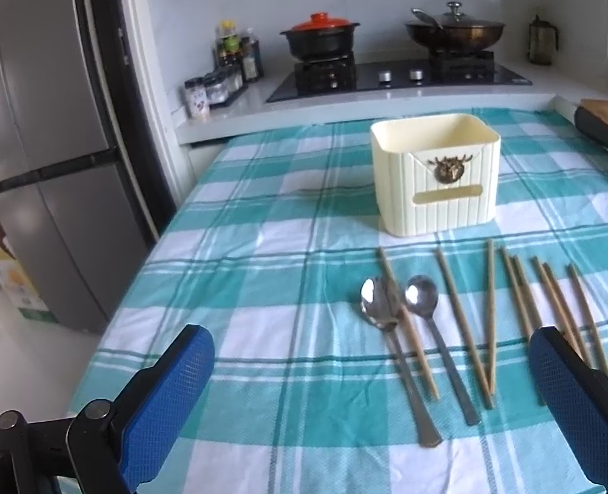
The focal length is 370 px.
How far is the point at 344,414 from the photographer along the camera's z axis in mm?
306

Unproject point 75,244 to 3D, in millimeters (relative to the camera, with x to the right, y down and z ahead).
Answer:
(-840, 5, 1185)

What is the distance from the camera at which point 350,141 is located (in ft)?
2.593

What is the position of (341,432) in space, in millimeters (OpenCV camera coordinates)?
(27, 158, 292)

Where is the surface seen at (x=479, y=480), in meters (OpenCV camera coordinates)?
(0.124, 0.184, 0.224)

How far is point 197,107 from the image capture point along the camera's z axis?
3.156 ft

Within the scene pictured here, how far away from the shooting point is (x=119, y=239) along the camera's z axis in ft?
3.703

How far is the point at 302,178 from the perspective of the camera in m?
0.684

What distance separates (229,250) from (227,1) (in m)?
1.159

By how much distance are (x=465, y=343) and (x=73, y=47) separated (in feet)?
3.599

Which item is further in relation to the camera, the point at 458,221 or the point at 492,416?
the point at 458,221

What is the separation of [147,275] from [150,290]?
0.038 meters

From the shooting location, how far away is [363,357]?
1.159 ft

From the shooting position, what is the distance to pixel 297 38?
0.990 m

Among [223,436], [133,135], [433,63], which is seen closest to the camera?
[223,436]

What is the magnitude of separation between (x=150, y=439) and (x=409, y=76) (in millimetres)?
1121

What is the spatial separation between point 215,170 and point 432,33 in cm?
70.5

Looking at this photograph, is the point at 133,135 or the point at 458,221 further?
the point at 133,135

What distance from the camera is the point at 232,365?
14.75 inches

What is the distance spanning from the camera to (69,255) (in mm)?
1230

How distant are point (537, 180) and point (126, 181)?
40.40 inches

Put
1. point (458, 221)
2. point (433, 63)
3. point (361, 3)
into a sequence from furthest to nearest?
1. point (361, 3)
2. point (433, 63)
3. point (458, 221)

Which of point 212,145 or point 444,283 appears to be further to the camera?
point 212,145
